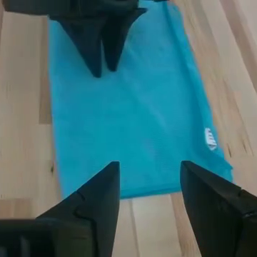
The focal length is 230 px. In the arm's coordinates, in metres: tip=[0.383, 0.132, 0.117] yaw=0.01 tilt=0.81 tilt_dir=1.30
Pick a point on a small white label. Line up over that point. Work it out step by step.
Small white label: pixel (210, 137)
Where the gripper would land: (100, 200)
Gap right in the image ≈ 0.136 m
Gap up in the image ≈ 0.079 m
Image right, in the arm's axes = (cos(yaw), sin(yaw)) = (cos(0.01), sin(0.01)) = (1.000, 0.010)
Image up, in the arm's axes = (-sin(yaw), cos(yaw)) = (-0.010, 1.000)
Move = gap right × image right + gap up × image up = 0.136 × (1.000, 0.010) + 0.079 × (-0.010, 1.000) = (0.135, 0.080) m
Goal = tip + move = (0.383, 0.132) + (0.135, 0.080) = (0.518, 0.212) m
Distance to move = √(0.135² + 0.080²) = 0.157 m
Lined up already (within 0.02 m)? 0.157 ≥ 0.02, so no
